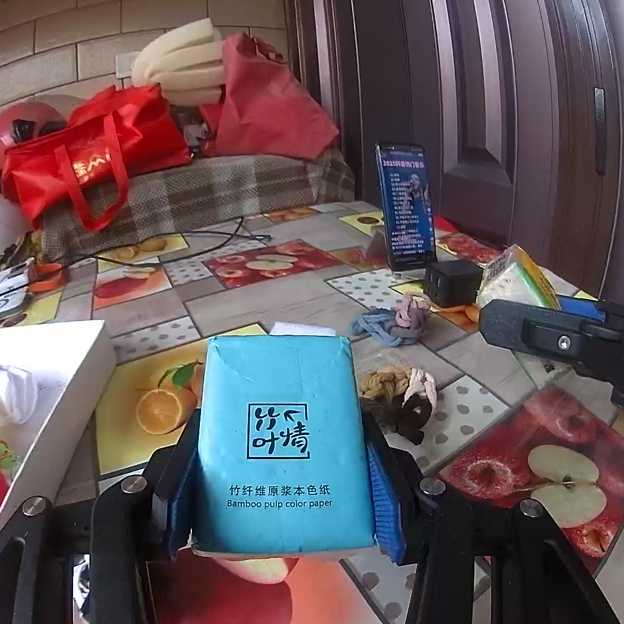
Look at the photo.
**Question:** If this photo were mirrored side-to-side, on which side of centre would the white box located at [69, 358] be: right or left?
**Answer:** right

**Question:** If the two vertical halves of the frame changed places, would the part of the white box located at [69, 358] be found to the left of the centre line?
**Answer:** no

